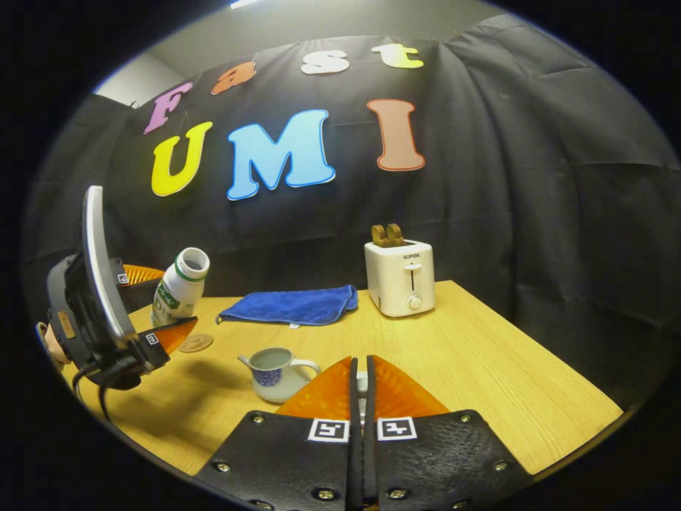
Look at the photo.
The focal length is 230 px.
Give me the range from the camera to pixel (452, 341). 13.2in
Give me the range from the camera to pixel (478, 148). 22.8in
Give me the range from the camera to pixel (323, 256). 29.0in
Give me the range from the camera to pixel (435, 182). 27.1in
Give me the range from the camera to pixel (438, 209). 27.6in
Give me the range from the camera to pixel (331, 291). 25.3in
